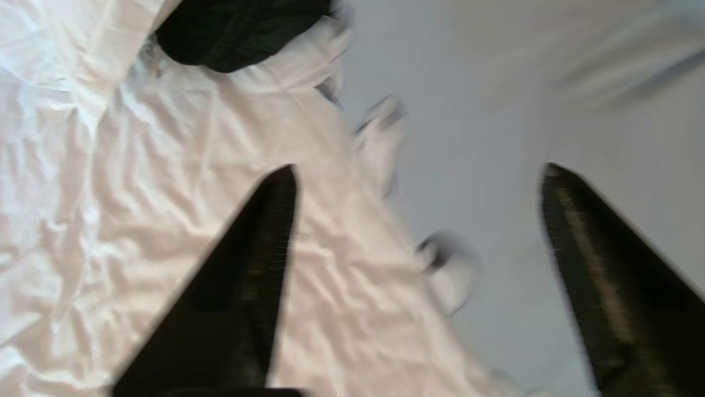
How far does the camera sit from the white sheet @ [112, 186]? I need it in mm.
It's 639 millimeters away.
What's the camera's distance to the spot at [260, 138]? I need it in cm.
Its depth is about 58.2 centimeters.
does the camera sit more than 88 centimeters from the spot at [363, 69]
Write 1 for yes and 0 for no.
0
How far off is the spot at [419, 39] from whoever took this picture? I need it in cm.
Approximately 39.1 centimeters.
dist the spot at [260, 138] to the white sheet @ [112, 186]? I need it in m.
It comes to 0.229 meters.
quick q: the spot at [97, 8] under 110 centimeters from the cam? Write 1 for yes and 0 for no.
1
